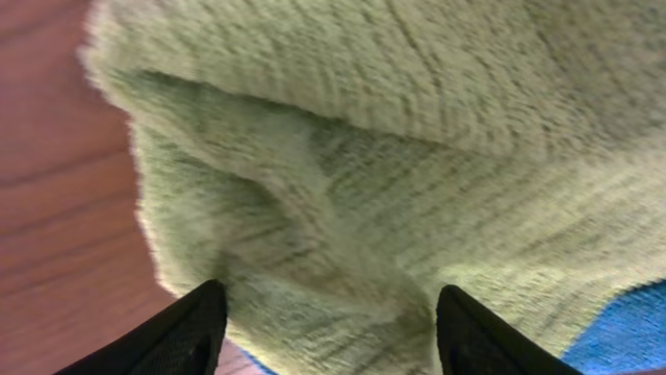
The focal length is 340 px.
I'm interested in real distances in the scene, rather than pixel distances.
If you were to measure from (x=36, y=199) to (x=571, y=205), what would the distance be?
218mm

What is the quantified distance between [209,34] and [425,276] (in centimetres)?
8.7

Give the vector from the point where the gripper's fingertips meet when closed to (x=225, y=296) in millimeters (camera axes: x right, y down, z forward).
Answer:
(-30, -3, 4)

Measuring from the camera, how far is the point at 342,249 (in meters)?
0.10

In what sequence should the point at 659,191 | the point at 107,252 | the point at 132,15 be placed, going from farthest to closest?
the point at 107,252, the point at 659,191, the point at 132,15

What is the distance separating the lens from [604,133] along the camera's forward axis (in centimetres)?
8.6

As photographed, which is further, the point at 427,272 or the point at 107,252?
the point at 107,252

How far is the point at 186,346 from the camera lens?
2.84 inches

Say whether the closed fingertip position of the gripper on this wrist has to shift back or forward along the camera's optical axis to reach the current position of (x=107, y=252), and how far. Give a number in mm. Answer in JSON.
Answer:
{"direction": "forward", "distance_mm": 60}

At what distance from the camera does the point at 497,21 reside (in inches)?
3.18

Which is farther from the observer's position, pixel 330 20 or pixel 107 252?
pixel 107 252

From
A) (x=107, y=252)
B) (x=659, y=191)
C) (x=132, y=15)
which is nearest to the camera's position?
(x=132, y=15)

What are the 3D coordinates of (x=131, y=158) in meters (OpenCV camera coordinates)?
(-0.089, -0.012, 0.150)

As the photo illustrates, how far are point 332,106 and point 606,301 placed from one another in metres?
0.11

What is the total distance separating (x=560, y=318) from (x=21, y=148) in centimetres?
23.6

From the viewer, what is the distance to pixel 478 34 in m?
0.08

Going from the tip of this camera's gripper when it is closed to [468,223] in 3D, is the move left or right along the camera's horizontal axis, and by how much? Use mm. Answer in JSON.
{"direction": "right", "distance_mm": 40}

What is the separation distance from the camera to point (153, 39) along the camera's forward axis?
0.225ft

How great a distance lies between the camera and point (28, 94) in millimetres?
155

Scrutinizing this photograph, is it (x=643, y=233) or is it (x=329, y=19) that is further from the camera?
(x=643, y=233)

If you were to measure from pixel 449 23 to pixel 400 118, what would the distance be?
0.081 feet

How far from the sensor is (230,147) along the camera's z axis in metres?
0.08

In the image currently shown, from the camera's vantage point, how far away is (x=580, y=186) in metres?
0.09

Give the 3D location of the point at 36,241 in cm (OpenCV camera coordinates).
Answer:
(-14.1, 2.6, 16.0)

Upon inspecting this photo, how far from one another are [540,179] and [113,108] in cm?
16.8

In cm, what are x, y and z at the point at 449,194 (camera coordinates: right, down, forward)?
(3.3, 0.2, 9.3)

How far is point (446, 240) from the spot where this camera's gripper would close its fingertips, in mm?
40
